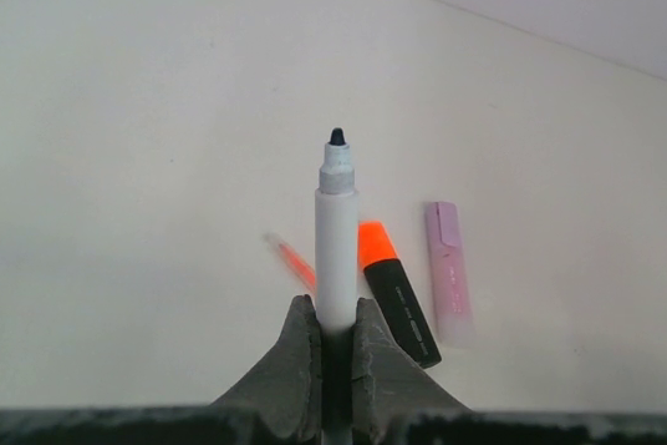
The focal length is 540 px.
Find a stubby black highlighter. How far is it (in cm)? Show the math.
Pixel: (378, 261)
Edge pixels: (362, 223), (426, 366)
Size in pixels = sqrt((426 - 362)**2 + (366 - 223)**2) = 157 px
True size ~ 10.7 cm
Depth = focal length * true size / size in pixels = 540 * 10.7 / 157 = 36.8 cm
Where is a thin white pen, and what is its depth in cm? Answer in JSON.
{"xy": [335, 195], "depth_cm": 10.1}
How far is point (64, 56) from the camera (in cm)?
40.8
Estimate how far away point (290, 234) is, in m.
0.368
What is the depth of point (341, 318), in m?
0.114
